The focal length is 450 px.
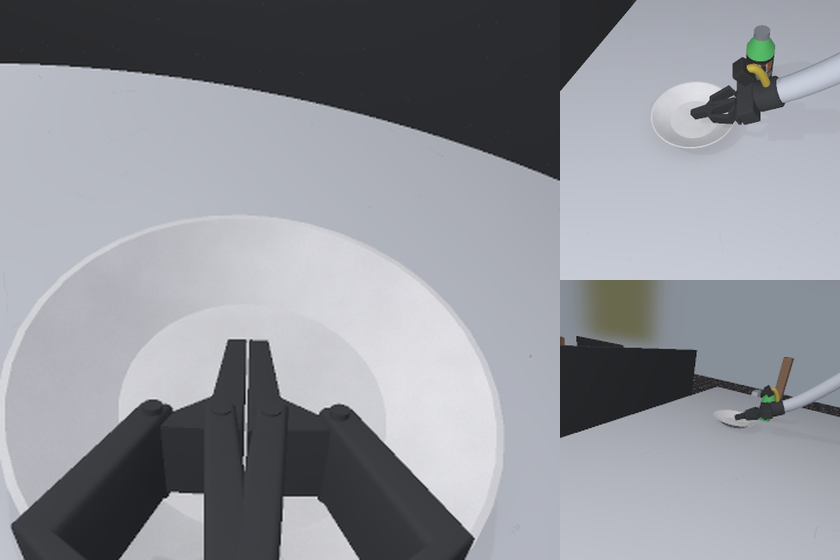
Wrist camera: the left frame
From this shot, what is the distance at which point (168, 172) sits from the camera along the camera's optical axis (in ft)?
0.877

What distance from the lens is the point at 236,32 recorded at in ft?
1.801

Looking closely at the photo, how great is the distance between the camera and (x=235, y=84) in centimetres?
60.0

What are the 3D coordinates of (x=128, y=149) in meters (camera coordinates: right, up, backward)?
(-0.101, 0.089, -0.286)

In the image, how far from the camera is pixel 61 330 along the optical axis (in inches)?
5.76

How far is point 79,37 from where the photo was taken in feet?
1.972

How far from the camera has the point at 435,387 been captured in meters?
0.157

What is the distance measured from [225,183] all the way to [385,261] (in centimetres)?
11.8

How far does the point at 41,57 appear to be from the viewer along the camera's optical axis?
25.11 inches

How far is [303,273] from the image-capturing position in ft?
0.639

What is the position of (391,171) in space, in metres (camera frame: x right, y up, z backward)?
(0.080, 0.076, -0.309)

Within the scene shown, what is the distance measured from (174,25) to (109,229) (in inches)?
18.94

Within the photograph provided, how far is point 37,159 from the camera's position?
0.875 ft

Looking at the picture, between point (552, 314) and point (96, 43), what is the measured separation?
696mm

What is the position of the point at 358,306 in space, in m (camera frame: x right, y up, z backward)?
(0.033, -0.011, -0.187)
